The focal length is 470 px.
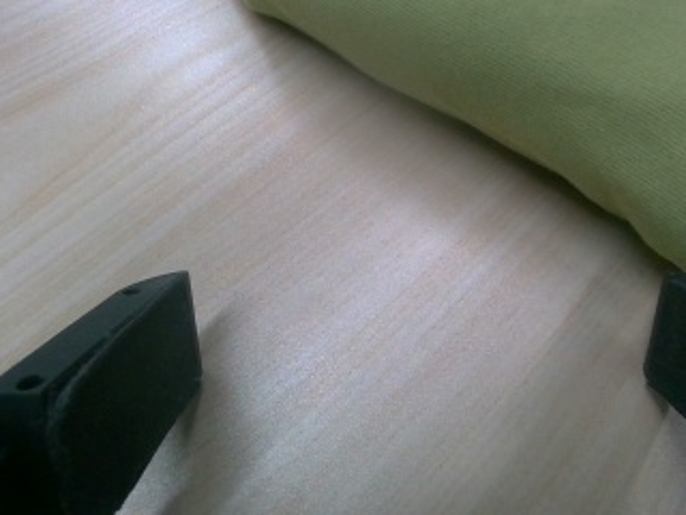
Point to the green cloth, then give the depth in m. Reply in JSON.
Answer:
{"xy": [605, 119], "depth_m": 0.093}

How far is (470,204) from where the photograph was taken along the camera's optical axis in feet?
0.372

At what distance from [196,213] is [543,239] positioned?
84mm

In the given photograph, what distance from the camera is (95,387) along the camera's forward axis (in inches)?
2.49

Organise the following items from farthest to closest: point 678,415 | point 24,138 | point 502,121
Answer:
point 24,138 → point 502,121 → point 678,415

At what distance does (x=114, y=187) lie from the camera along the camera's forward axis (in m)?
0.120

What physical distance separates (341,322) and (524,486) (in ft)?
0.157

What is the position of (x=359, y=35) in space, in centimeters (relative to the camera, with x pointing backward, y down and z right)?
(-11.6, -5.6, 0.4)

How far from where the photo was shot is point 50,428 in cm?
5.7

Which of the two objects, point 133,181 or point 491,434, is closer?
point 491,434

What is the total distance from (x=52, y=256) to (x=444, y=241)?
0.092 m

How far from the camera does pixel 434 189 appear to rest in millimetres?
116

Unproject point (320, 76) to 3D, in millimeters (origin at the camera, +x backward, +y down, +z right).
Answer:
(-136, -53, -6)

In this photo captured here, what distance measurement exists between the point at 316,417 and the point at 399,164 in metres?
0.065

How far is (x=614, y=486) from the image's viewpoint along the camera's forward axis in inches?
3.29

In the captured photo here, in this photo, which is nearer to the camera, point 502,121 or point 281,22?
point 502,121

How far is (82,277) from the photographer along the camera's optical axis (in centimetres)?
11.0

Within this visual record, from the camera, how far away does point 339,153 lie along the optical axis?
0.123 m
